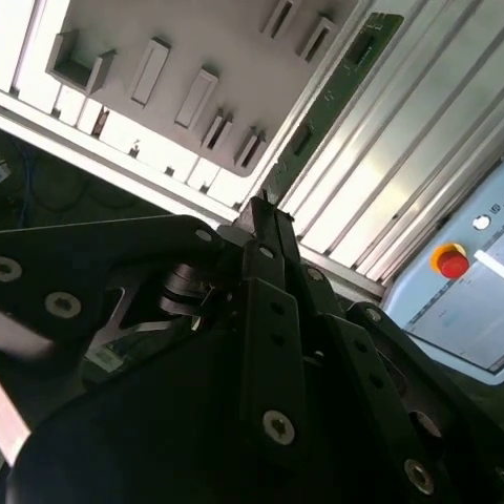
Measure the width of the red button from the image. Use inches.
1.1 in.
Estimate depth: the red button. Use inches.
16.8 in.
